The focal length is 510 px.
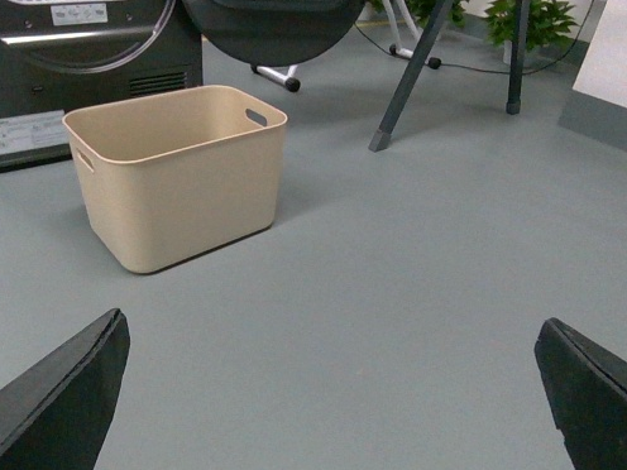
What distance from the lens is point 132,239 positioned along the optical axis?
88.6cm

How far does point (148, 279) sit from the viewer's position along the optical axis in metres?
0.93

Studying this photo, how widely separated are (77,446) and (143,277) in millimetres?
897

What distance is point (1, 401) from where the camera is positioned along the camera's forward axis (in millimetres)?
70

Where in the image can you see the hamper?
(183, 173)

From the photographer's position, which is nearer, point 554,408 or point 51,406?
point 51,406

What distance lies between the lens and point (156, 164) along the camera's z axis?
82.9cm

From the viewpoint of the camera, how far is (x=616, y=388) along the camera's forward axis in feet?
0.27

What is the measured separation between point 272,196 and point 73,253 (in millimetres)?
414

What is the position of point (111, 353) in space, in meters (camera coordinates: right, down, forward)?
(-0.037, 0.022, 0.089)

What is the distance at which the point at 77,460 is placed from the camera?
81mm

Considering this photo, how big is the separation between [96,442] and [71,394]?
0.048ft

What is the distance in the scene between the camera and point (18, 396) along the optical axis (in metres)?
0.07

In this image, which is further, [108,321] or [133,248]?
[133,248]

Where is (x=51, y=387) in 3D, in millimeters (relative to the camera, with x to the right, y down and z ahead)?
(-39, 23, 72)

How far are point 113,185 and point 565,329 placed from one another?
833 mm

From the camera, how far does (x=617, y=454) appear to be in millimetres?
82

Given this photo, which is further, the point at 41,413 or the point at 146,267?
the point at 146,267
